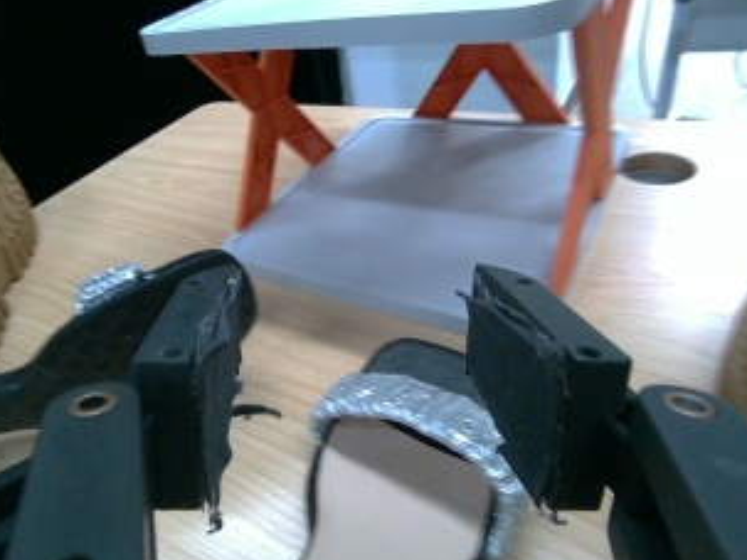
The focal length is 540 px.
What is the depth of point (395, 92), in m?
1.891
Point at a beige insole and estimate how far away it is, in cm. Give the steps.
Pixel: (403, 494)
Endpoints: (315, 490), (484, 526)
Size in the image = √((484 - 315)² + (526 - 490)²) = 173 px
Actual size ≈ 6.9 cm
Distance = focal length × actual size / size in the image = 540 × 6.9 / 173 = 21.5 cm
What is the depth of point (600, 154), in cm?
30.5
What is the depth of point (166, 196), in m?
0.528
